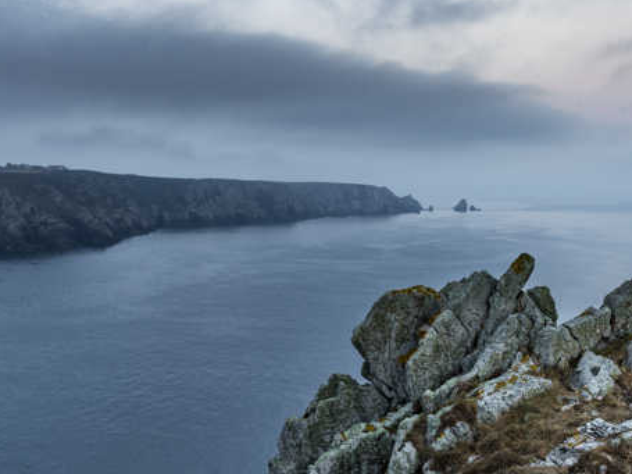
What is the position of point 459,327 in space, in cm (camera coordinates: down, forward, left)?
(571, 3294, -865)

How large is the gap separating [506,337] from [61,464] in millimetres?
46692

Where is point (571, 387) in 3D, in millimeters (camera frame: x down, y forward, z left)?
(6760, 23885, -11204)

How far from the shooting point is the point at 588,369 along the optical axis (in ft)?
80.8

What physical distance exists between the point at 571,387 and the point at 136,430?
5120 cm

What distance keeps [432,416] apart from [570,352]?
910 centimetres

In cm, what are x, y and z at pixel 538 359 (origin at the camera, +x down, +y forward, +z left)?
(635, 2736, -1116)

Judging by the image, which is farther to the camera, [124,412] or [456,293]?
[124,412]

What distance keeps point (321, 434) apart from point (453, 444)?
39.1ft

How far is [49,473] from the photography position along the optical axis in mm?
52752

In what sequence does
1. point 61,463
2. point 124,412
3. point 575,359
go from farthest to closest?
point 124,412 > point 61,463 > point 575,359

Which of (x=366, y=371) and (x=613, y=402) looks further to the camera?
(x=366, y=371)

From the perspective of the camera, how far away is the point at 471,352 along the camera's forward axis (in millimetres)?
32424

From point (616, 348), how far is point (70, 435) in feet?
181

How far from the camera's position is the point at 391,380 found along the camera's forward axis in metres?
33.7

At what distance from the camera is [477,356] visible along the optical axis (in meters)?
30.3

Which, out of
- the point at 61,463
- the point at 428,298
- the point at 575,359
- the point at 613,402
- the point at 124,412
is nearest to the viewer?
the point at 613,402

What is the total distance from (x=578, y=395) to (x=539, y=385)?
1.49 m

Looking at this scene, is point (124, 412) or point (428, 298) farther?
point (124, 412)

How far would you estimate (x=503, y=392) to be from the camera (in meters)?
22.4

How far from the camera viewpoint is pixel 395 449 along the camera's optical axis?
2199cm

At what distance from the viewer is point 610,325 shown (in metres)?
30.9

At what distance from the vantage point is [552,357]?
88.5 feet
